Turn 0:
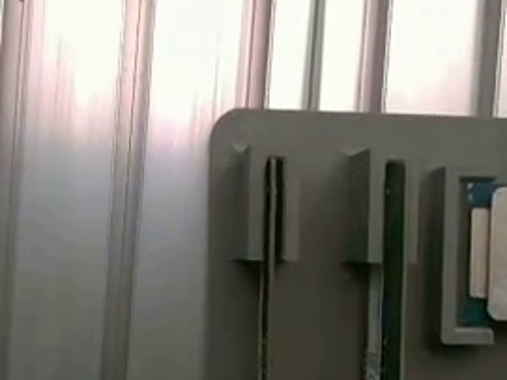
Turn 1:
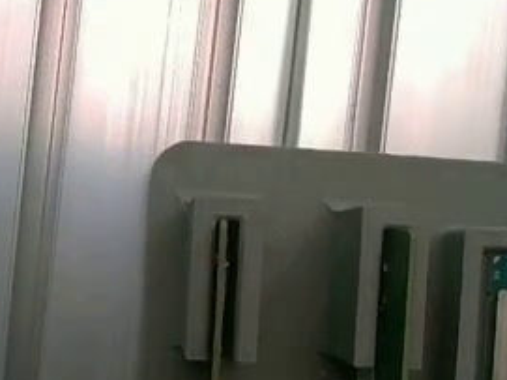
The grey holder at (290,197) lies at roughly 183 mm from the camera.
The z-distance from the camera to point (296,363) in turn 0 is 240 mm.
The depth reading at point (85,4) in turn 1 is 187 mm.
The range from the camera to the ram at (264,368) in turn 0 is 231 mm.
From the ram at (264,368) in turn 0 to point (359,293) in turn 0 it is 41 mm.
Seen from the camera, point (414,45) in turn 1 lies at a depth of 198 mm.
